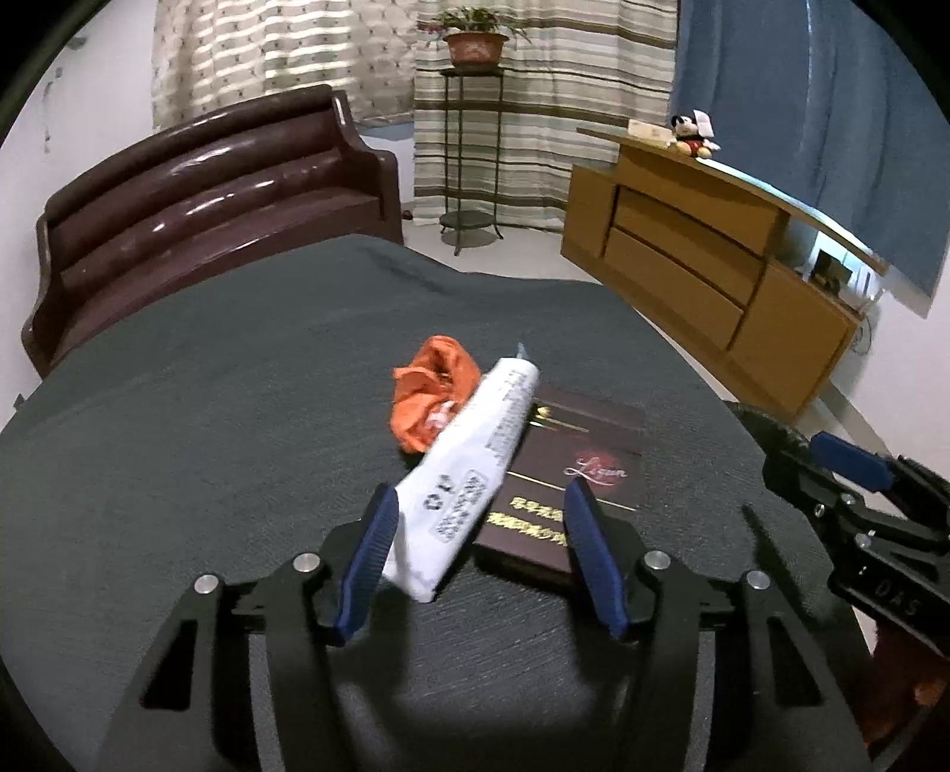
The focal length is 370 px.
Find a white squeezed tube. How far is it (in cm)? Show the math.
Pixel: (469, 470)
Opposite edges: (429, 450), (498, 491)
Size in pixels = √((498 − 429)² + (491 − 450)²) = 80 px
Physical size ≈ 2.8 cm
Distance = focal length × physical size / size in pixels = 370 × 2.8 / 80 = 12.9 cm
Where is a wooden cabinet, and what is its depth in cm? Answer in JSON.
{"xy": [713, 279], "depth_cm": 94.1}
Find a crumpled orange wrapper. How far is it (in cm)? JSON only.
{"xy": [431, 392], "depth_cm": 14.4}
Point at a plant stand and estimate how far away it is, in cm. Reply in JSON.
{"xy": [467, 220], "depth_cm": 160.3}
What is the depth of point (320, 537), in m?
0.129
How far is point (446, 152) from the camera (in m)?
1.534
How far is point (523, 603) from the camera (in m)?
0.116
